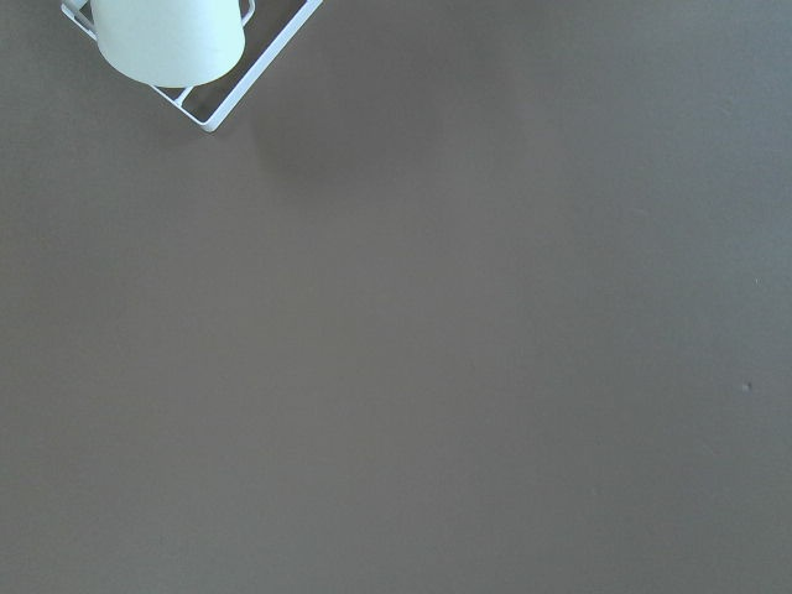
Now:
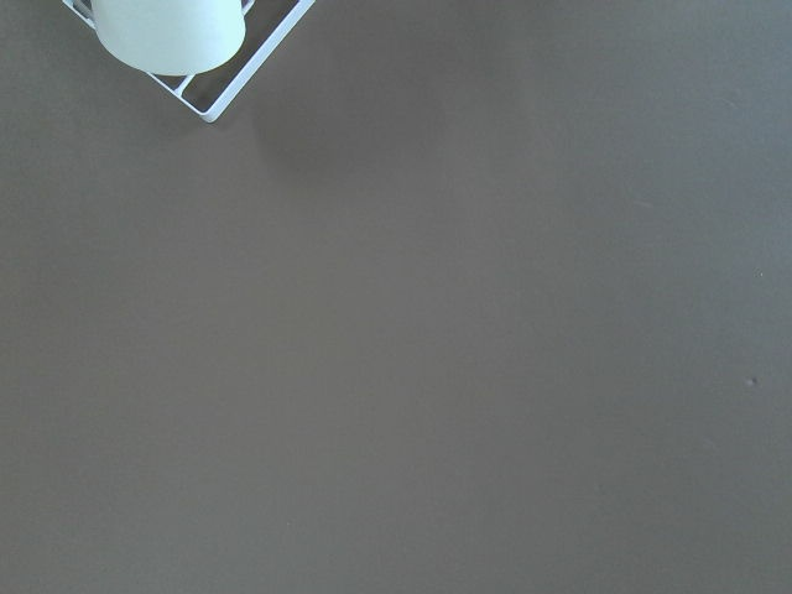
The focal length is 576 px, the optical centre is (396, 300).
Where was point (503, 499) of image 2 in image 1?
[501, 504]
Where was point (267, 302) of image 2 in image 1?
[267, 309]
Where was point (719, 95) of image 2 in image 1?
[713, 103]
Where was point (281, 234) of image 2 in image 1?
[280, 242]
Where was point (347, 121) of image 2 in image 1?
[345, 130]
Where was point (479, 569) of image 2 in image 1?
[478, 575]
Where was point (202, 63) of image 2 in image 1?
[202, 74]
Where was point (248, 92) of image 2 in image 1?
[247, 101]
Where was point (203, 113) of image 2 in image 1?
[203, 123]
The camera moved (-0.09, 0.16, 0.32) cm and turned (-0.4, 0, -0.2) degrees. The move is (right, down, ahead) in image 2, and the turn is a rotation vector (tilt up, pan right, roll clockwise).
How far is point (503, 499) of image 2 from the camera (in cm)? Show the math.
Match in image 1: (501, 504)
Lens distortion: small
Corrected for the turn = (501, 504) rotated by (0.4, 0, 0.2) degrees = (500, 500)
Parallax in x = 500 - 503 = -3 px, too small to triangulate
Depth by eye ≈ 37.4 cm
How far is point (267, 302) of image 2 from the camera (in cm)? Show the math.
Match in image 1: (267, 309)
Lens distortion: small
Corrected for the turn = (267, 309) rotated by (0.4, 0, 0.2) degrees = (267, 305)
Parallax in y = 305 - 302 = 3 px, too small to triangulate
Depth by eye ≈ 37.6 cm
